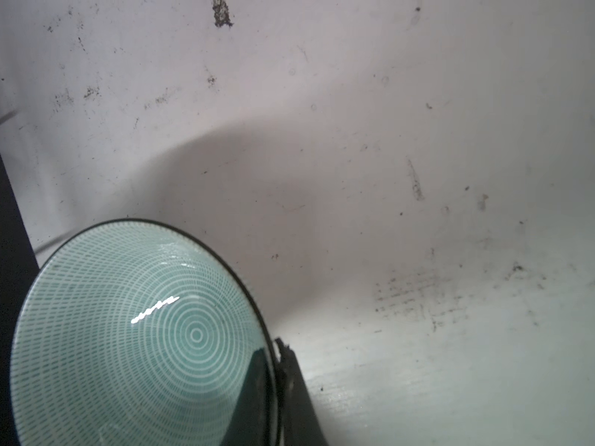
Along the viewing direction, how far away is pixel column 350, row 116? Reply in plain English.

The camera is 6 inches from pixel column 350, row 116.

Guess how far pixel column 449, row 231 is from the lens. Reply in plain English.

Approximately 5 inches.

How far does the camera sit from pixel column 481, row 387? Reply in plain English.

It's 5 inches away.

Find the distance between pixel column 337, row 37 and the camera. Reply in plain English.

Somewhere near 6 inches.

Could you estimate how far pixel column 444, row 217 is from the camera? Reply in plain English.

Roughly 5 inches.

Compute the depth of pixel column 338, row 238 in camera coordinates. Reply in plain English.

Somewhere near 6 inches.

What is the distance between the camera and pixel column 208, row 18? Reply in plain English.

Roughly 6 inches.

